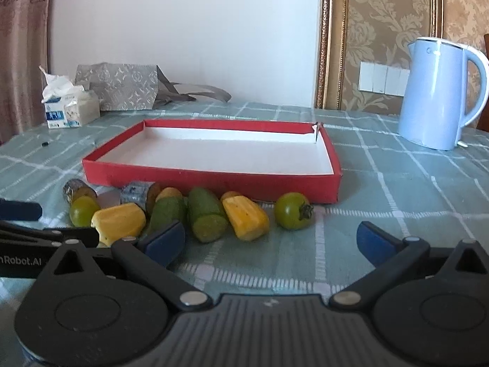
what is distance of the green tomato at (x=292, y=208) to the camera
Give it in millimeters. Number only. 231
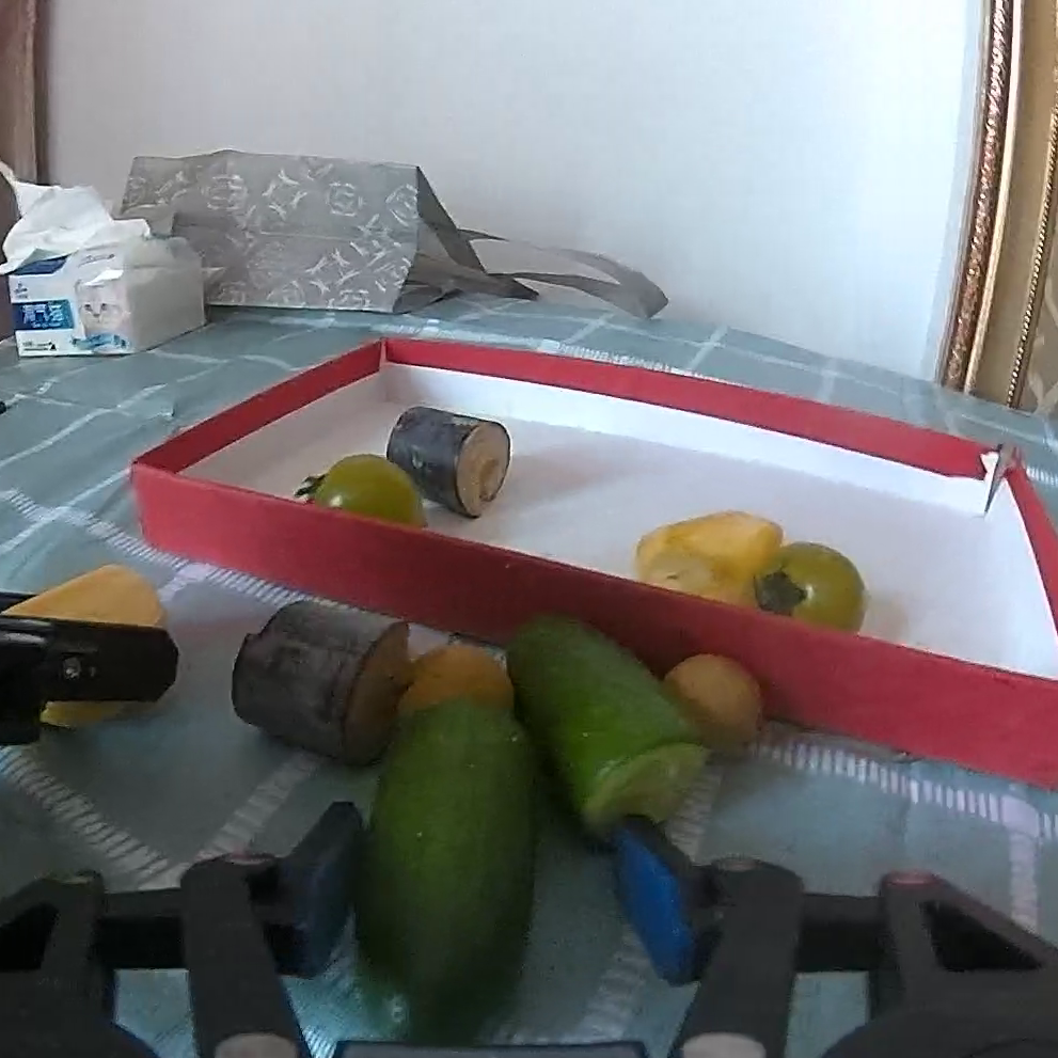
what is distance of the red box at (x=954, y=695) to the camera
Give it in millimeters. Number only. 180
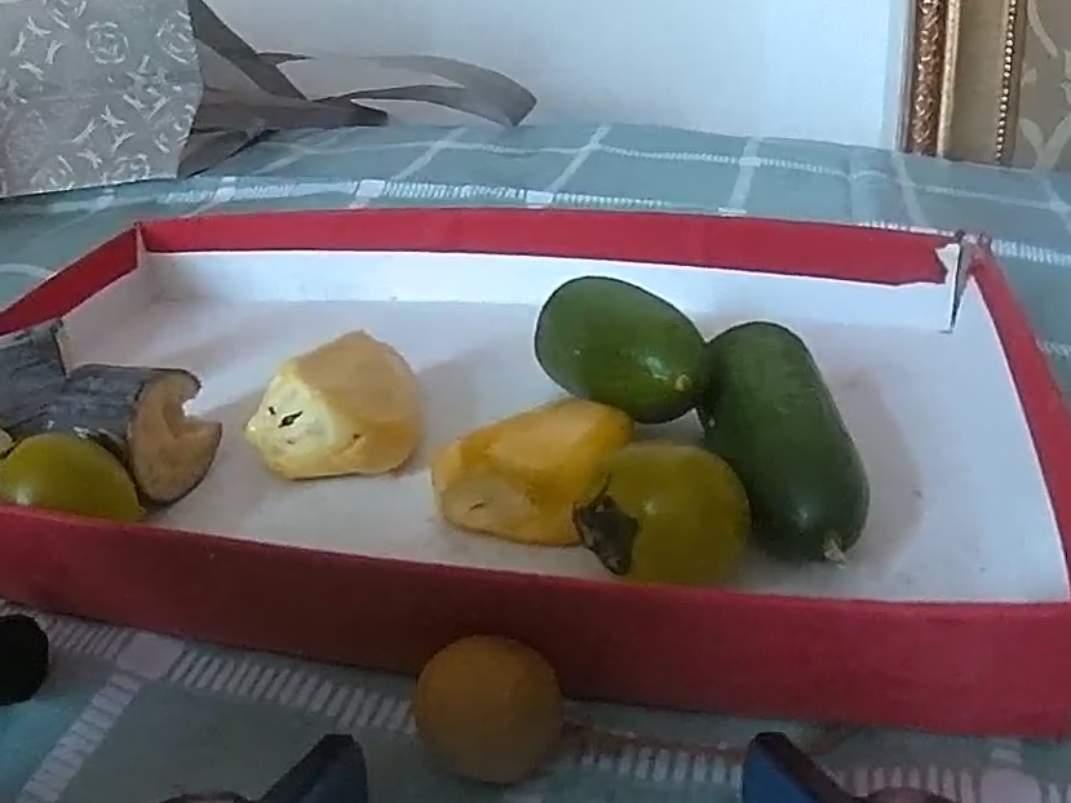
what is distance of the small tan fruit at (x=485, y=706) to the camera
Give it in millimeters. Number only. 159
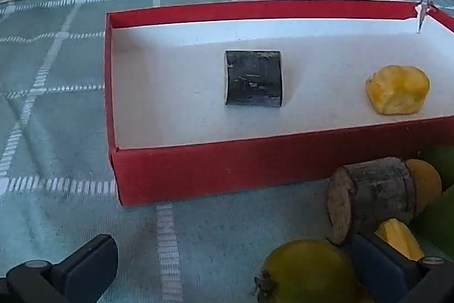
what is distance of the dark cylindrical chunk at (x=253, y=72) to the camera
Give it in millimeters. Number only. 244
